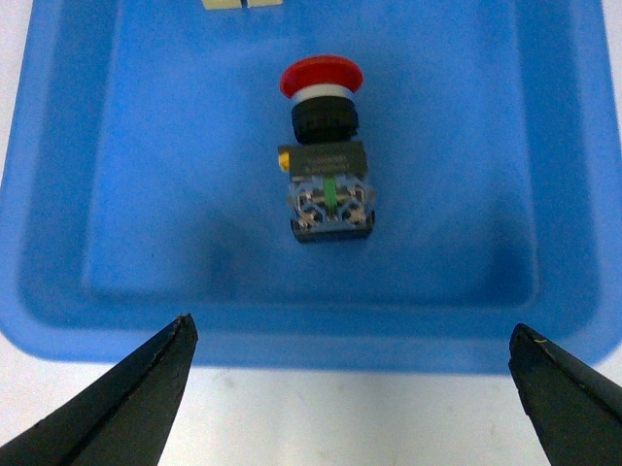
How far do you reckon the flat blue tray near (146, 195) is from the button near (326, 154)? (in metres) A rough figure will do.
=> 0.10 metres.
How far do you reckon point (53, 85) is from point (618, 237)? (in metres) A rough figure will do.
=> 0.26 metres.
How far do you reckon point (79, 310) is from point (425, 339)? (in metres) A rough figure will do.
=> 0.16 metres.
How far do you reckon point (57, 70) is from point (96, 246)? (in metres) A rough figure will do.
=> 0.09 metres.
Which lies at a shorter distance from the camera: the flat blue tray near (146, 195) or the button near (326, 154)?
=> The button.
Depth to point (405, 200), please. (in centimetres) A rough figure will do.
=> 20 centimetres.
